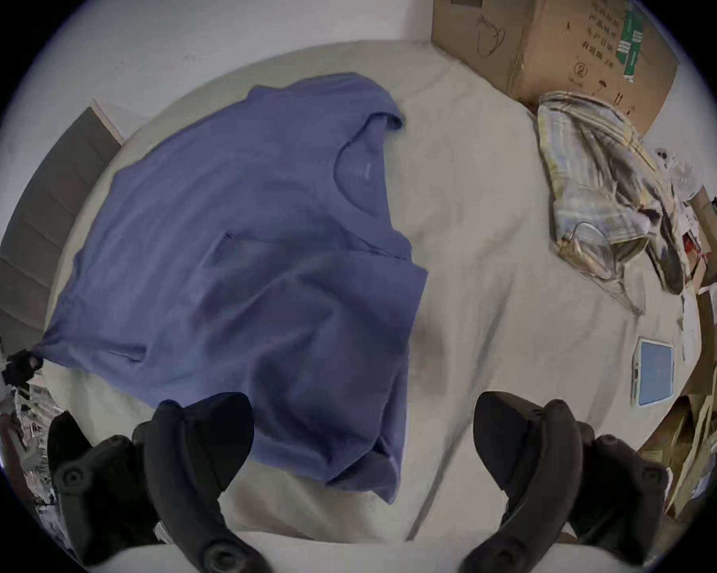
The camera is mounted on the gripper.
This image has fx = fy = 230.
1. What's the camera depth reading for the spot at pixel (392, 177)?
Around 18.5 cm.
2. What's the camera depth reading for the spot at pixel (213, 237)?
Around 21.9 cm.
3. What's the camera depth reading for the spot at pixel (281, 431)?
Around 14.6 cm.
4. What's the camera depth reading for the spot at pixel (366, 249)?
Around 16.9 cm.
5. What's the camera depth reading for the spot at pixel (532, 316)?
Around 13.1 cm.
